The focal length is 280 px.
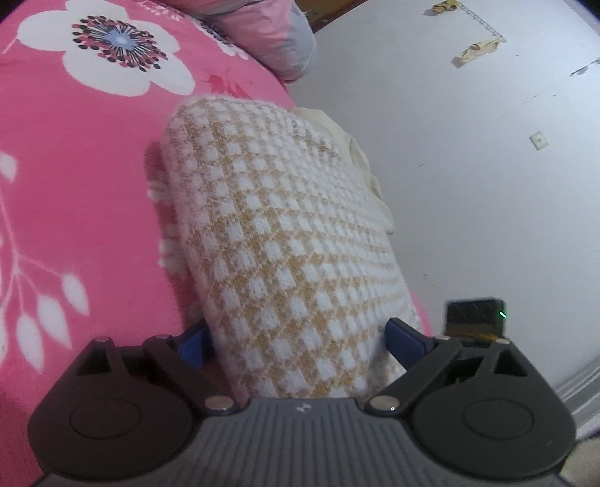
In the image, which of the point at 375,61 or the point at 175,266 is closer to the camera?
the point at 175,266

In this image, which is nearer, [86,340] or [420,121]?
[86,340]

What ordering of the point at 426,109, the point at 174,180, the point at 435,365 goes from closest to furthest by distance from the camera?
the point at 435,365 < the point at 174,180 < the point at 426,109

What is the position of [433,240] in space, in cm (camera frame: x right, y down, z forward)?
(66.3, -7.1, 128.6)

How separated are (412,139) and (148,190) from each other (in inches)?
57.22

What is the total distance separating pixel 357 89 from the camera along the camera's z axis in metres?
1.43

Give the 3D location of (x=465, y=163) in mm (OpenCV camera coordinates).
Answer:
(833, -463, 1184)

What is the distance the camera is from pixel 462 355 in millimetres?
84

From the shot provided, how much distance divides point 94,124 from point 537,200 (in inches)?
62.83

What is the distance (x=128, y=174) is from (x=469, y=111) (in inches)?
62.44

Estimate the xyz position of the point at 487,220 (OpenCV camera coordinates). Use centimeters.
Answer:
(91.9, -16.6, 114.7)

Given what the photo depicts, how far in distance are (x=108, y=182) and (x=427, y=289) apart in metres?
1.42

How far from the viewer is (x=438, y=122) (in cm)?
123.2

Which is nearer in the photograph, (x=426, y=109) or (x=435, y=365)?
(x=435, y=365)

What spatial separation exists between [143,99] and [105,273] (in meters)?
0.18

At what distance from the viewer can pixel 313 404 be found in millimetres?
62

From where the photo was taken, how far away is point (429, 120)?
125.5cm

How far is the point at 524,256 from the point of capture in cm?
105.3

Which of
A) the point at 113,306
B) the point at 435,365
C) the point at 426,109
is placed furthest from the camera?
the point at 426,109

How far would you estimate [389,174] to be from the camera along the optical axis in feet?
4.52

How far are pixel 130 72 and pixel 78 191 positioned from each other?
0.18 m

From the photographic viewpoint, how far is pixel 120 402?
5.3cm

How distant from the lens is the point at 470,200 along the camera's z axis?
118.4 centimetres
